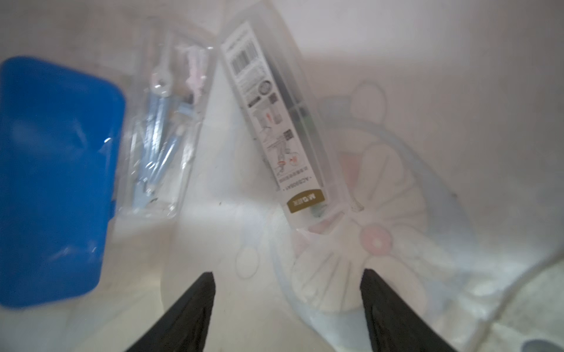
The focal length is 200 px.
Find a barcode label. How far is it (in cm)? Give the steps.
Location: (247, 55)
Edge pixels: (232, 68), (254, 47)
Size in pixels = sqrt((254 - 232)^2 + (68 - 47)^2) = 30 px
True size: about 2.1 cm
Distance from the camera = focal length * true size / size in pixels = 200 * 2.1 / 30 = 14.0 cm
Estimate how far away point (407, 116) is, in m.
0.12
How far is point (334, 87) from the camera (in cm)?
12.7
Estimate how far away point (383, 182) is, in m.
0.13
